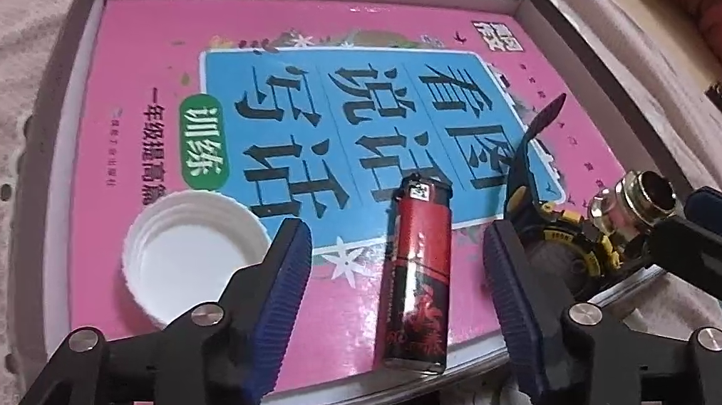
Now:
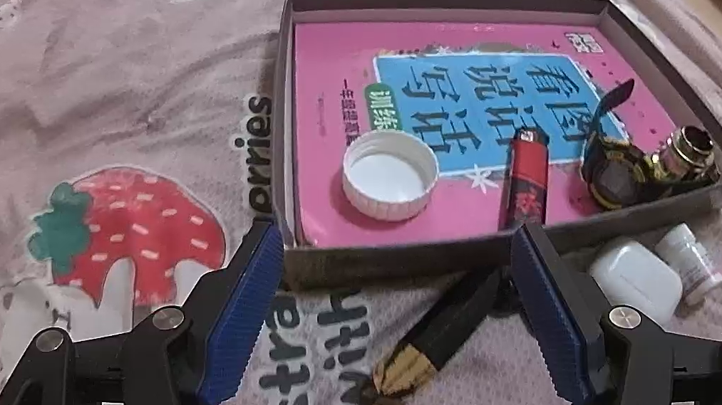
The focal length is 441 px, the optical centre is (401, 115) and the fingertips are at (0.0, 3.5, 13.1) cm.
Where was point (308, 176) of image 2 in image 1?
[82, 259]
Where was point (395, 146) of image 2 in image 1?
[211, 212]
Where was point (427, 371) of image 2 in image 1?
out of view
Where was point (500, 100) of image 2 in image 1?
[381, 123]
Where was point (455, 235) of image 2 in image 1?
[303, 372]
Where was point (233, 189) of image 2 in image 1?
out of view
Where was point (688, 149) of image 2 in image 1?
[645, 204]
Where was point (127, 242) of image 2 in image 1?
out of view
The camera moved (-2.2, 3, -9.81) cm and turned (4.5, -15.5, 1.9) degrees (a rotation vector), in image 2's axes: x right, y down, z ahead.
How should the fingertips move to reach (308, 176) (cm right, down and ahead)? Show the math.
Match in image 1: (82, 259)
Lens distortion: too large to triangulate
Estimated depth ≈ 23.4 cm
Right of the camera ≈ -5.1 cm
Down from the camera ≈ 3.3 cm
Offset = (right, down, depth) − fingertips = (-5.1, 3.3, 23.4) − (0.0, 3.5, 13.1) = (-5.1, -0.2, 10.3) cm
Between the fingers? no
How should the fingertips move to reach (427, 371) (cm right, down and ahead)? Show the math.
Match in image 1: out of view, so can't triangulate
Estimated depth ≈ 16.0 cm
Right of the camera ≈ 1.1 cm
Down from the camera ≈ 10.6 cm
Offset = (right, down, depth) − fingertips = (1.1, 10.6, 16.0) − (0.0, 3.5, 13.1) = (1.1, 7.1, 2.9) cm
Between the fingers? no
